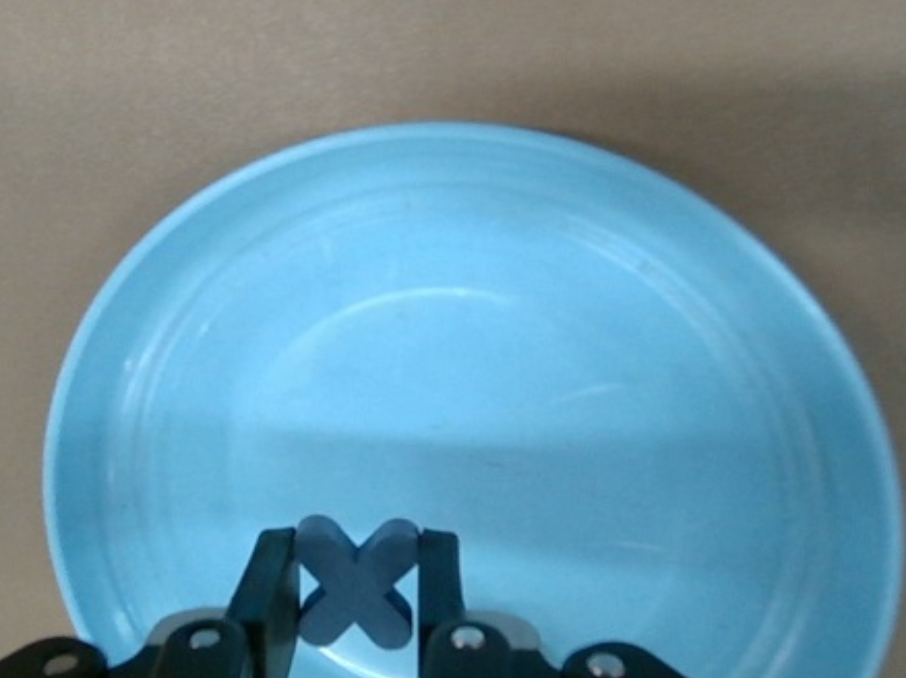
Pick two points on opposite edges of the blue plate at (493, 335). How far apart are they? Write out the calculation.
Real size ≈ 18.5 cm
Edges: (66, 359), (897, 478)
Size in pixels = √((897 - 66)² + (478 - 359)²) = 839 px
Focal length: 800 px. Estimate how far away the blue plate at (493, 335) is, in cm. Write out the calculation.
Distance = focal length × real size / size in pixels = 800 × 18.5 / 839 = 17.6 cm
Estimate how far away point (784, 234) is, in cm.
18.2
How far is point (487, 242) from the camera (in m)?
0.19
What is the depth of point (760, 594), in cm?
19.4
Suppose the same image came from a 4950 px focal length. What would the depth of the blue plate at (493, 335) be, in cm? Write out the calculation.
Distance = focal length × real size / size in pixels = 4950 × 18.5 / 839 = 109.1 cm
